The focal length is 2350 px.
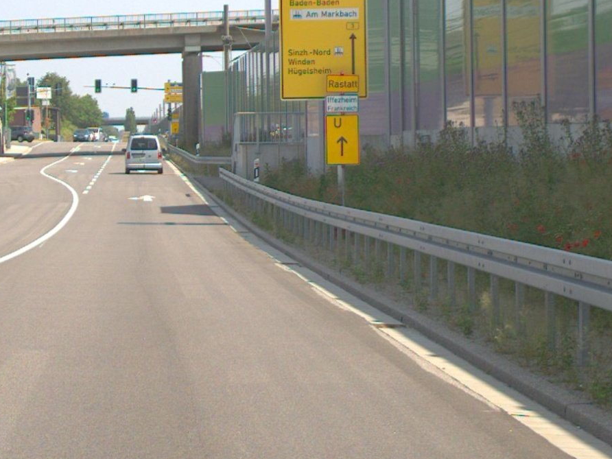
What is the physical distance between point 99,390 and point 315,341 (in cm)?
452

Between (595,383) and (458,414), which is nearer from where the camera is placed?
(458,414)

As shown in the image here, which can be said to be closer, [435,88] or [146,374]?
[146,374]

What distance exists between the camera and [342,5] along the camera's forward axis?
51077 millimetres

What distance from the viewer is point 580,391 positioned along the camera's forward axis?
14824 mm

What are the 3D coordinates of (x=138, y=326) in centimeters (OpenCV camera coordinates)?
(-149, 85, 2085)

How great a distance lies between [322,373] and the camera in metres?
16.3

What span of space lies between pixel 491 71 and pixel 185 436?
3069cm

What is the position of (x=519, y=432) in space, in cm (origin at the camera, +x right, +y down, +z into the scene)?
(115, 110, 1291)

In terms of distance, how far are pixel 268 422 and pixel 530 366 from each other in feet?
12.5

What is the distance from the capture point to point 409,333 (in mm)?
20599

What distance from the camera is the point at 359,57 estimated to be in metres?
51.1

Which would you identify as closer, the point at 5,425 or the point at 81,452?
the point at 81,452

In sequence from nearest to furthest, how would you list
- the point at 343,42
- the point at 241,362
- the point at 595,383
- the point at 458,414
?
1. the point at 458,414
2. the point at 595,383
3. the point at 241,362
4. the point at 343,42

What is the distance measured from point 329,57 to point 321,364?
113ft

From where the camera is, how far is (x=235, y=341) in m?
19.1

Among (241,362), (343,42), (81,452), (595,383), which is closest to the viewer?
(81,452)

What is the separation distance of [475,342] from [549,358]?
220cm

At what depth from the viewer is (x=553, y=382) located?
15.3m

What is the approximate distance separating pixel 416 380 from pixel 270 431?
3.18m

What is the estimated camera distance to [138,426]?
12940mm

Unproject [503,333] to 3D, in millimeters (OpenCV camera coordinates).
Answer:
(1622, 854, 19526)

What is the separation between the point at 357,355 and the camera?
17.7 metres
